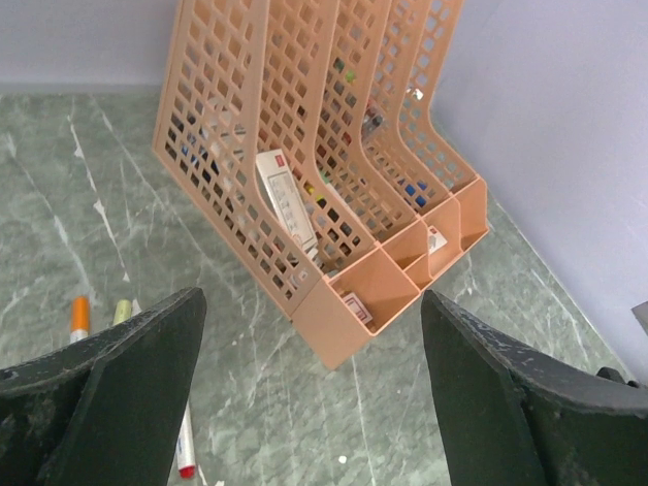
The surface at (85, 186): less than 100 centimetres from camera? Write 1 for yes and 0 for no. 1
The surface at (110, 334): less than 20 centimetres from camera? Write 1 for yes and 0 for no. 1
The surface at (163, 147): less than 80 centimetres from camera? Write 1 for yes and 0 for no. 1
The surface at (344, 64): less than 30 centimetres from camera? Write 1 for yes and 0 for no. 0
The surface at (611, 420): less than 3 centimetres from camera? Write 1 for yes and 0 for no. 0
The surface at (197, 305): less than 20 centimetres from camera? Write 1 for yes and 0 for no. 1
